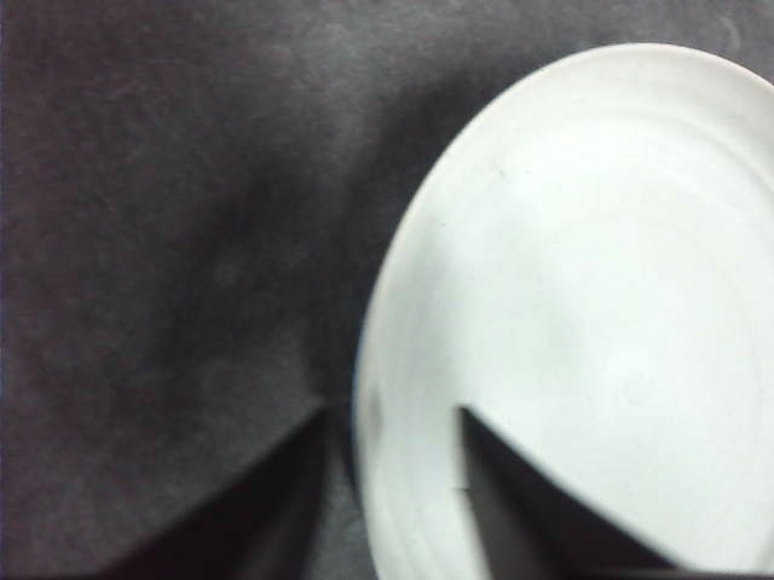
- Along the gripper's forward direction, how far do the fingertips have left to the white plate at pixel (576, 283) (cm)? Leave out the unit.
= 6.7
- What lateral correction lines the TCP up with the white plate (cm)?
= 5.9 to the right
